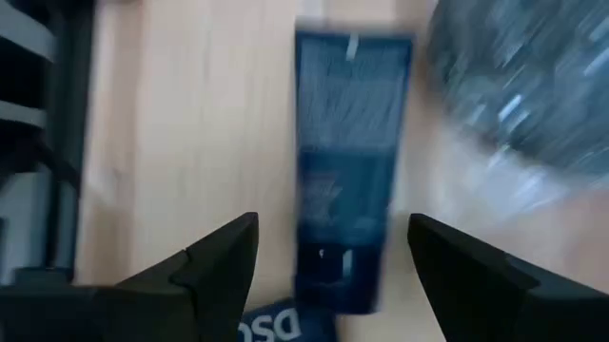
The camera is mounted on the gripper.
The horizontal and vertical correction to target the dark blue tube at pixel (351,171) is 0.004 m right and 0.021 m up.
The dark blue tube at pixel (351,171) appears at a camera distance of 0.099 m.
